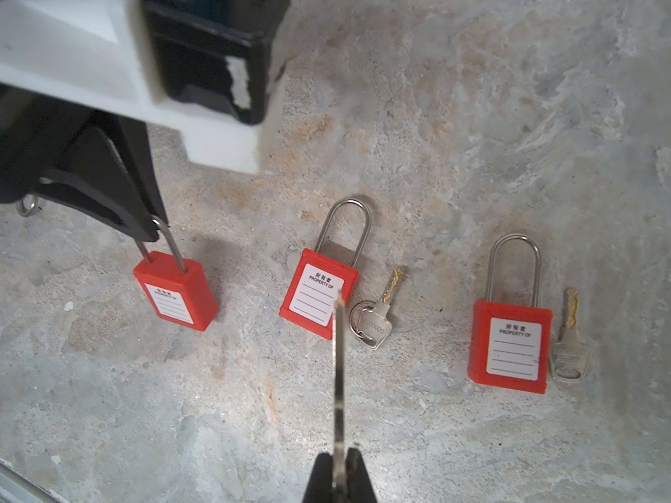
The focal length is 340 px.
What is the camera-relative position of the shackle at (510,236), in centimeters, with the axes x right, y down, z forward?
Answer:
(11.1, -2.3, 20.8)
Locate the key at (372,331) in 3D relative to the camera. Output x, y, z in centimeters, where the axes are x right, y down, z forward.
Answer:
(2.8, 3.4, 22.9)
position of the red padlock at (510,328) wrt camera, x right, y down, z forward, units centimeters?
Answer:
(10.5, 2.8, 19.7)
